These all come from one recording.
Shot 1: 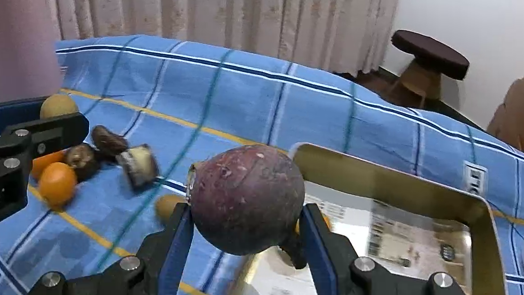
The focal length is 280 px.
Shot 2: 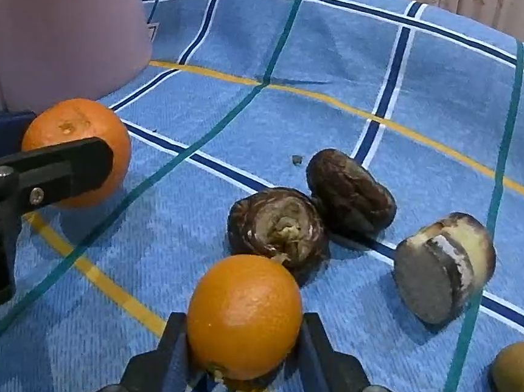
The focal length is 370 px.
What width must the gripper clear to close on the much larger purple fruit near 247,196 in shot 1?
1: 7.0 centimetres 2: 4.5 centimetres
2: 4.5 centimetres

